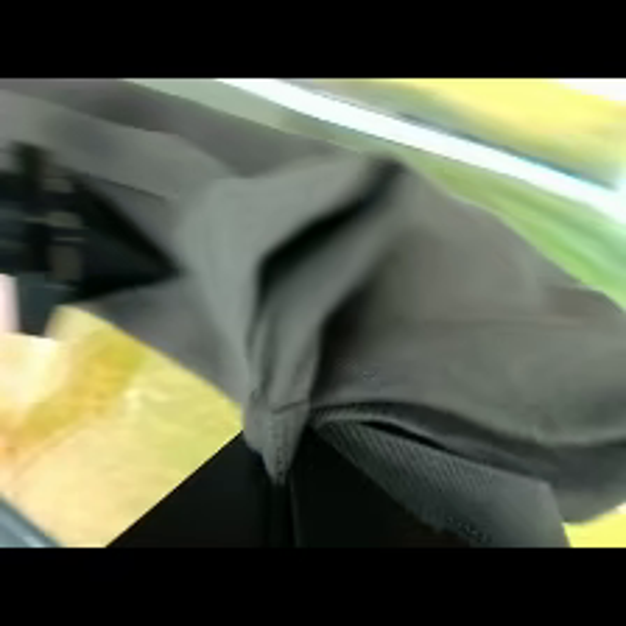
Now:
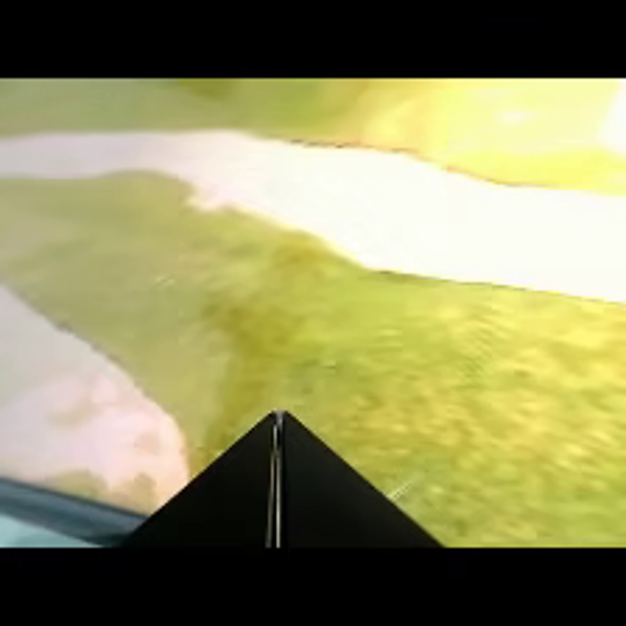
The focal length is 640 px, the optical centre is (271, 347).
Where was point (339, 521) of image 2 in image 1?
on the gripper
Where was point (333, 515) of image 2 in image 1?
on the gripper
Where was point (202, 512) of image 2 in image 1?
on the gripper
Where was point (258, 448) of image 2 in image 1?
on the gripper
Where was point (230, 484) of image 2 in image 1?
on the gripper
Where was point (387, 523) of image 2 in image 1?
on the gripper
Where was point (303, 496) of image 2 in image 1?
on the gripper
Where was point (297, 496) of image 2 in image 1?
on the gripper
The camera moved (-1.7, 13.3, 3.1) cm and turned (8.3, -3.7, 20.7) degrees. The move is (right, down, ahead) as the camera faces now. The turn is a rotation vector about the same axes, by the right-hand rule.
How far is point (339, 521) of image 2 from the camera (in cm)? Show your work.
Same point in image 1: it moves with the camera, so can't triangulate
Estimated depth ≈ 11.1 cm
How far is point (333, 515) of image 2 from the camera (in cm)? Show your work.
Same point in image 1: it moves with the camera, so can't triangulate
Estimated depth ≈ 11.4 cm
